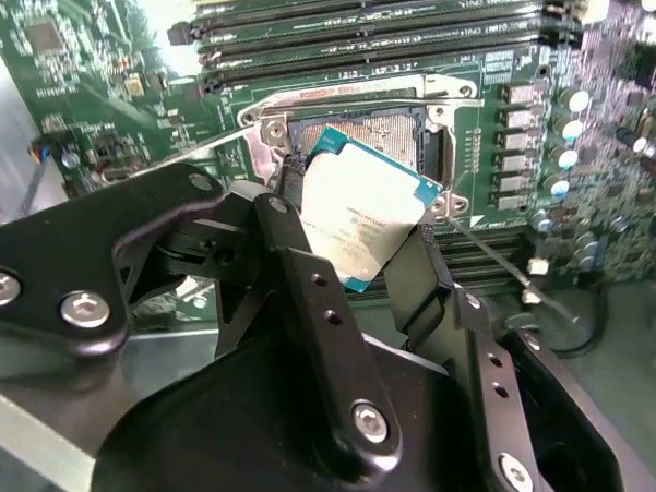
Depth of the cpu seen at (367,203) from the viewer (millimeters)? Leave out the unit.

147

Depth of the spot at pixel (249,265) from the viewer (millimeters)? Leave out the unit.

111

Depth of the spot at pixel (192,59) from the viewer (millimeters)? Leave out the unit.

173

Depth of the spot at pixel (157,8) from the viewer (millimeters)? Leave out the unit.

162

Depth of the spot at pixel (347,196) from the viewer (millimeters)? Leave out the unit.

145

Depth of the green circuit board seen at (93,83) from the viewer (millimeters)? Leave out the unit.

179

